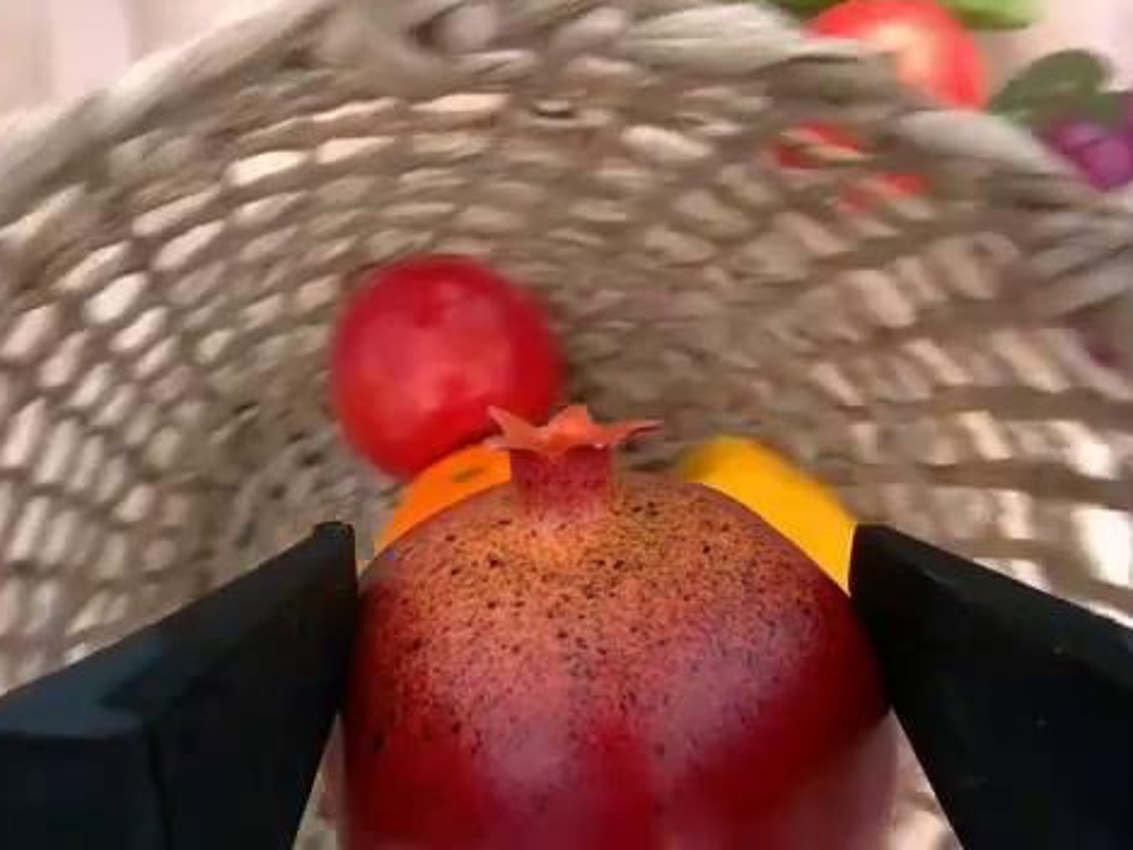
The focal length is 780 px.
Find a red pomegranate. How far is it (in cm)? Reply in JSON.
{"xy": [614, 696], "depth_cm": 8.1}
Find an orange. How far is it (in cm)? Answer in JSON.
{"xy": [465, 472], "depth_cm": 21.2}
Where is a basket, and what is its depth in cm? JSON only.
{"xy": [61, 450], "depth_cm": 26.1}
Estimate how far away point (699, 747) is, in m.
0.080
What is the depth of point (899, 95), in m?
0.116
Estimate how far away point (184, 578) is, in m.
0.336
